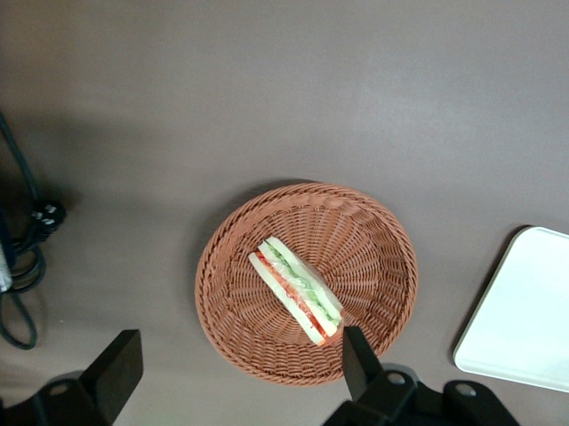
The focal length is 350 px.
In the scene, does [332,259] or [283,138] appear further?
[332,259]

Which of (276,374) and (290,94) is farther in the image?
(276,374)

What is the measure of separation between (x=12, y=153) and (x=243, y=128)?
27.7 centimetres

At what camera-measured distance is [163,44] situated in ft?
1.294

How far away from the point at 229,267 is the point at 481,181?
0.373 metres

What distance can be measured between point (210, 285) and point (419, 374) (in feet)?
1.284

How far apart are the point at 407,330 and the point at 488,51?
0.412 m

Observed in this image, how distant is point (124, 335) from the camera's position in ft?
0.448

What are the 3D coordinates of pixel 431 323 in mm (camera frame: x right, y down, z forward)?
(232, 170, 550)

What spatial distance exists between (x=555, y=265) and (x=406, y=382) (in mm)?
579

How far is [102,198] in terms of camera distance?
1.441ft

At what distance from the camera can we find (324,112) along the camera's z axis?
43.5 cm

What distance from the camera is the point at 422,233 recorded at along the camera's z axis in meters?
0.500

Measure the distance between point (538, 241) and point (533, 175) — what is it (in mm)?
105

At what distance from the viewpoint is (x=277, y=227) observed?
46.2cm

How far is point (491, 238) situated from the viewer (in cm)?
51.4

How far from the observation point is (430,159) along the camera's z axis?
46.8 centimetres

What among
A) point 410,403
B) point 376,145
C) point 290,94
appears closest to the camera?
point 410,403

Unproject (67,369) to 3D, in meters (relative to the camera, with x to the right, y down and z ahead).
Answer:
(-0.325, 0.225, 0.507)

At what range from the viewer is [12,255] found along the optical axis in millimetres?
405

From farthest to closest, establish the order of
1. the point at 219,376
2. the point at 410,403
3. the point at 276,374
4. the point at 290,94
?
the point at 219,376 → the point at 276,374 → the point at 290,94 → the point at 410,403

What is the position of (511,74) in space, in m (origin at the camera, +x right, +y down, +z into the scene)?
(0.292, -0.185, 0.445)
